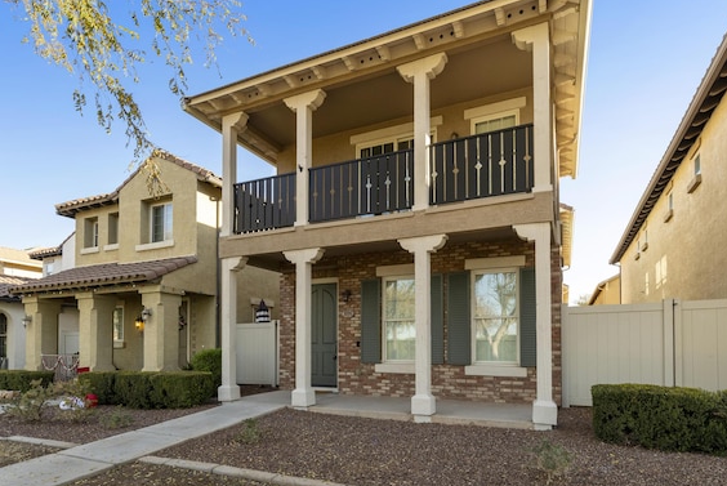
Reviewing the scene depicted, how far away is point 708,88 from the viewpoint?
8.92 meters

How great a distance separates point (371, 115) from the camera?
10115 mm

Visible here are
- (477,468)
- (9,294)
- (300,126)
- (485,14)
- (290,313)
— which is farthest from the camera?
(9,294)

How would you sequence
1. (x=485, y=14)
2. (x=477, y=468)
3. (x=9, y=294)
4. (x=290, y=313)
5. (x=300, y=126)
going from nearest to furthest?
(x=477, y=468) < (x=485, y=14) < (x=300, y=126) < (x=290, y=313) < (x=9, y=294)

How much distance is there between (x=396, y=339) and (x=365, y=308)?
91 cm

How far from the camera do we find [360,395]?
9.90 meters

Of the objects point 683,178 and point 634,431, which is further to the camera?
point 683,178

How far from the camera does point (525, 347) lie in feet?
27.3

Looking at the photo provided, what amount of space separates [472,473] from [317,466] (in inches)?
68.6

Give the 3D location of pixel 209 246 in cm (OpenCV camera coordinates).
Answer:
(-451, 12, 1393)

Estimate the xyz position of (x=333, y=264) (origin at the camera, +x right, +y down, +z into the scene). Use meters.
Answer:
(-0.68, 0.49, 10.63)

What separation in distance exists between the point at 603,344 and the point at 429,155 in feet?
14.8

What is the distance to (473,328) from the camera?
895cm

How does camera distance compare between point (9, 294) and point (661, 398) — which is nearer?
point (661, 398)

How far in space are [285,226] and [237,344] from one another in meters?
4.50

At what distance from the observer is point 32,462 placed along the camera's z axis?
5.95 meters

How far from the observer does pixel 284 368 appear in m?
11.1

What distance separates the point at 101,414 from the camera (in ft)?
29.2

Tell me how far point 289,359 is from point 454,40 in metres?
7.51

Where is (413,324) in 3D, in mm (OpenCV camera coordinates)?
(1013, 1660, 9635)

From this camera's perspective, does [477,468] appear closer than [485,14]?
Yes

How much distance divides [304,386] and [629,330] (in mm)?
5784

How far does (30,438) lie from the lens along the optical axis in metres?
7.15
